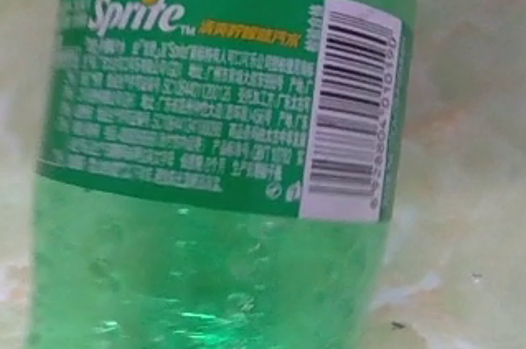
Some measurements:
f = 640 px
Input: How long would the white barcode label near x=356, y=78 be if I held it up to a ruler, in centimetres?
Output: 3.0 cm.
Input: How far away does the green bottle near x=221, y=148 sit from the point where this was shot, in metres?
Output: 0.084 m.
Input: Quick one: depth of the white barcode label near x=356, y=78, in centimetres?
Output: 9.1 cm.
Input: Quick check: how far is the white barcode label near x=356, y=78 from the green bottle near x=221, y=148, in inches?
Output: 0.9 in.
